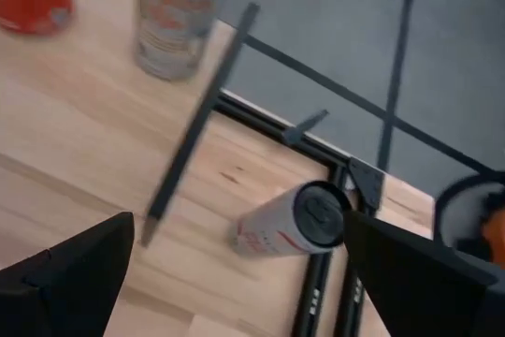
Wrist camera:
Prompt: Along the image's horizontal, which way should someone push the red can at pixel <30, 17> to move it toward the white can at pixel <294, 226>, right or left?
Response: right

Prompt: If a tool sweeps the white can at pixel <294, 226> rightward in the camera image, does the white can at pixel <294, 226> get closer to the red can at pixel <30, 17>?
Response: no

